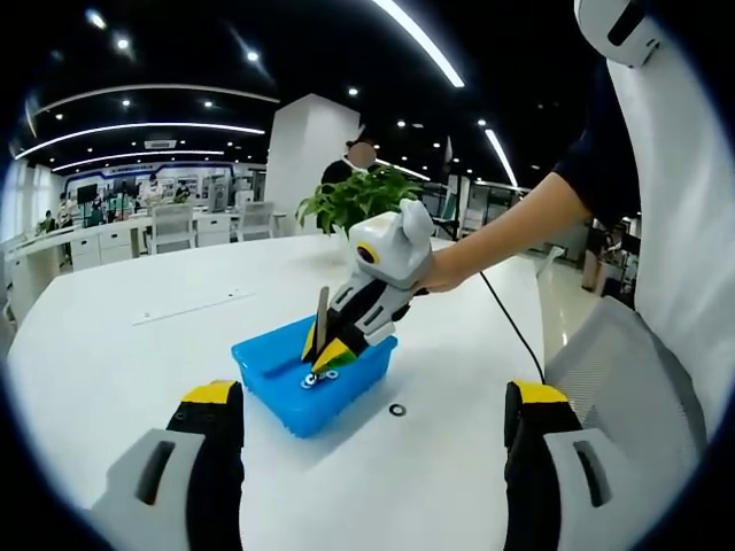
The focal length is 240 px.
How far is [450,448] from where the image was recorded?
0.609 ft

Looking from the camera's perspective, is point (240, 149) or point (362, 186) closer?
point (362, 186)

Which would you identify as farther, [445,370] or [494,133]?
[494,133]

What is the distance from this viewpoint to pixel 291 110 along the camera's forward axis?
298.7cm

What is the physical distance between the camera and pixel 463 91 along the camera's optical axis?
2.559 metres

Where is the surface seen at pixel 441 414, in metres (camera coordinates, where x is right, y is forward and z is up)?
(0.077, 0.232, -0.156)

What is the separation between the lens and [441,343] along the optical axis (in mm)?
385

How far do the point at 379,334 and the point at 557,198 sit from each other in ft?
0.869

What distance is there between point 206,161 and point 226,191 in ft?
8.785

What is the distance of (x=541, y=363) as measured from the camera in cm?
32.6

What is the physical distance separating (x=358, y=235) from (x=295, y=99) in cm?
422.7

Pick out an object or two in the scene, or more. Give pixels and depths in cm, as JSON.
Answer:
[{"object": "container", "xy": [270, 367], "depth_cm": 26.8}]

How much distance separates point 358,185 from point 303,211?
19.5 cm

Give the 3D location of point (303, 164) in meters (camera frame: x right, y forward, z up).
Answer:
(-0.949, 3.000, 1.537)

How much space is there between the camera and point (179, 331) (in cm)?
29.9

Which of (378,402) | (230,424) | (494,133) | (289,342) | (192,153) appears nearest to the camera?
(230,424)

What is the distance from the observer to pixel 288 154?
10.175 feet

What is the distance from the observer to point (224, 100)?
275.1 cm
